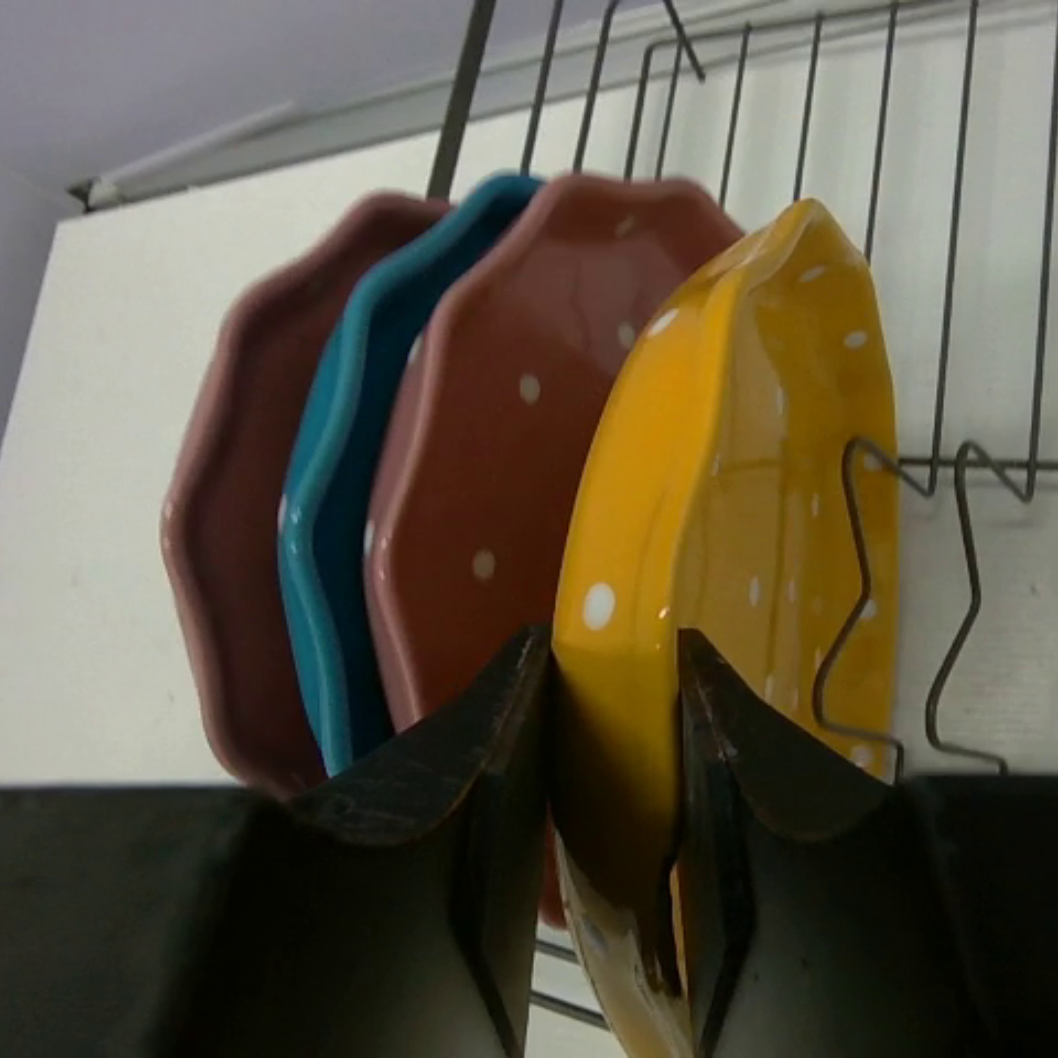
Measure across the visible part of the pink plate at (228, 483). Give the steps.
Actual size ~ 12.8 cm
Edges: (218, 757), (333, 229)
Size in the image = sqrt((333 - 218)**2 + (757 - 229)**2) = 540 px
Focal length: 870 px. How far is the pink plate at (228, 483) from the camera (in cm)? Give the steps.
Distance = focal length * actual size / size in the image = 870 * 12.8 / 540 = 20.6 cm
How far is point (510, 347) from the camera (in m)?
0.181
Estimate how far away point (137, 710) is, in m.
0.443
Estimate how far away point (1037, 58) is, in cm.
33.3
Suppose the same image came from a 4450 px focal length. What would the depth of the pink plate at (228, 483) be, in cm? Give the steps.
Distance = focal length * actual size / size in the image = 4450 * 12.8 / 540 = 105.5 cm
